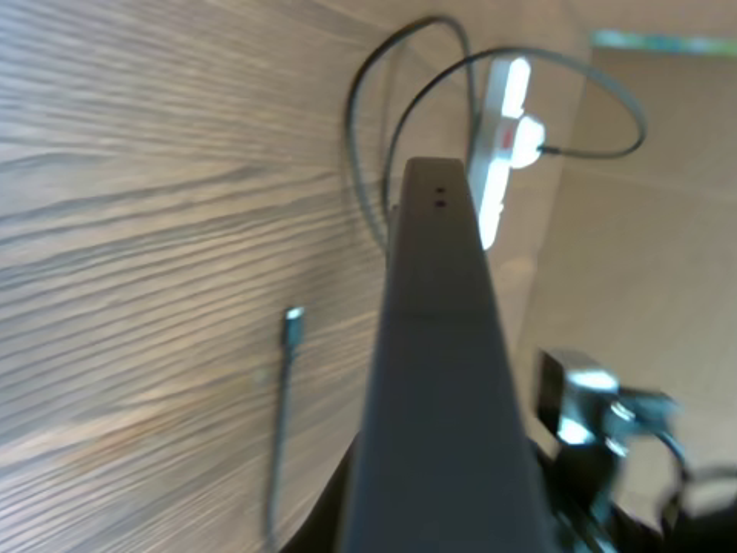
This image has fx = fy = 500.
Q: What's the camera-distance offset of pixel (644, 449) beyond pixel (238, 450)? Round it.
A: 55 cm
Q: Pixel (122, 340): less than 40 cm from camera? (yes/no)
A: Yes
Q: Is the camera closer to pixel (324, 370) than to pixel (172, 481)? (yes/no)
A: No
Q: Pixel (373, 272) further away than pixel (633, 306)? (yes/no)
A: No
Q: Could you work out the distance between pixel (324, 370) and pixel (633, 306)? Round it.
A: 69 cm
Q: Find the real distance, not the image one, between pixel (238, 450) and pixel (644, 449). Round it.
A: 84 cm
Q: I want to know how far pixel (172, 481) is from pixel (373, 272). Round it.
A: 22 cm
